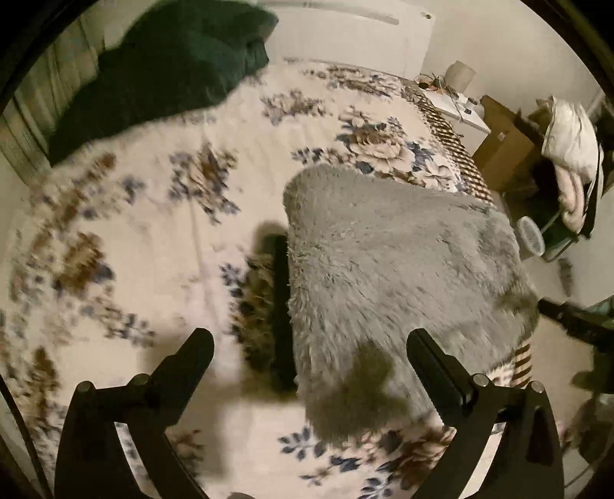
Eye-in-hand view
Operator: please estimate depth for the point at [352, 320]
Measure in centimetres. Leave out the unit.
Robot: 14.8
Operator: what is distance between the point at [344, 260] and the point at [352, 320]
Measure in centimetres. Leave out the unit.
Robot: 4.7
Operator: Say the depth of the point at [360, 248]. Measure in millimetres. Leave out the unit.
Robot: 182
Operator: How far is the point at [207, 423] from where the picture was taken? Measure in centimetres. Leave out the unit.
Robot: 26.9
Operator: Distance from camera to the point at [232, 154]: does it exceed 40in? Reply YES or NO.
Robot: NO
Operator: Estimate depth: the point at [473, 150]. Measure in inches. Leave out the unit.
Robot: 41.0
